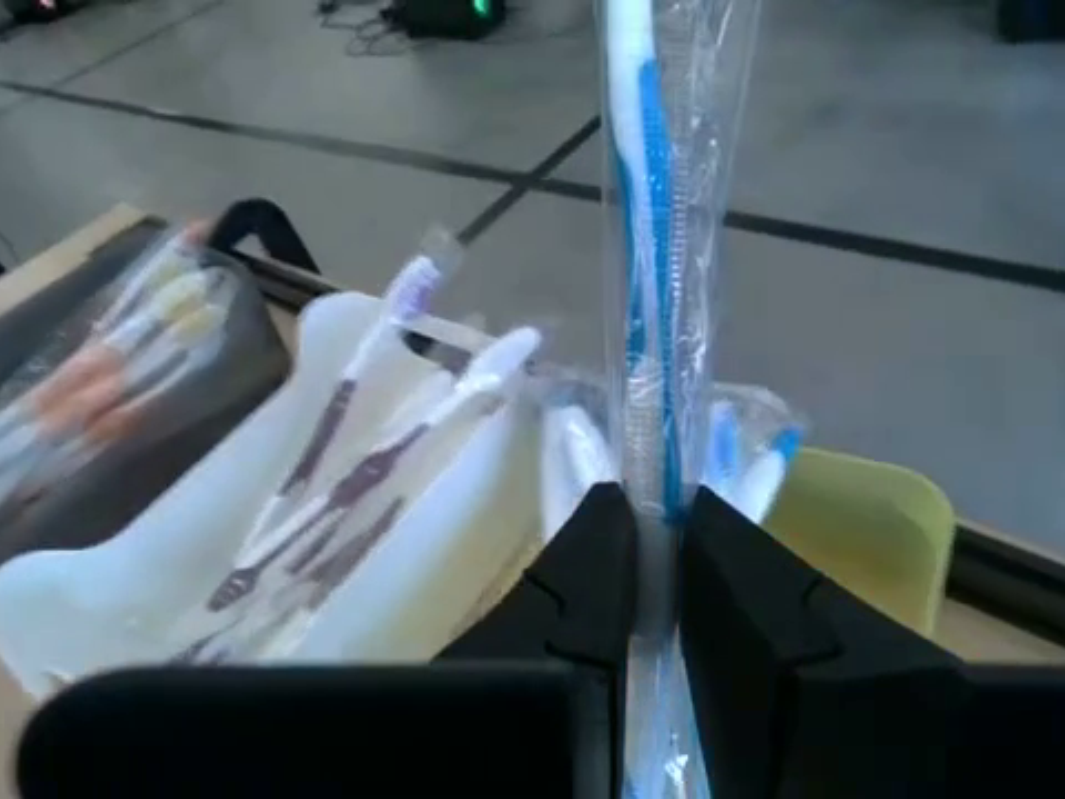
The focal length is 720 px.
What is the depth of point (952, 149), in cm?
188.7
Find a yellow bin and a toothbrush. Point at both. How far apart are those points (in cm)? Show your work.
Yellow bin: at (864, 518), depth ~ 26.6 cm
Toothbrush: at (416, 285), depth ~ 32.0 cm
Difference across the image ~ 20.2 cm
Depth difference = 32.0 - 26.6 = 5.4 cm
Total distance = sqrt(difference across the image**2 + depth difference**2) = sqrt(20.2**2 + 5.4**2) = 20.9 cm
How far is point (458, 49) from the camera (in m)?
3.15
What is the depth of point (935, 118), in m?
2.00
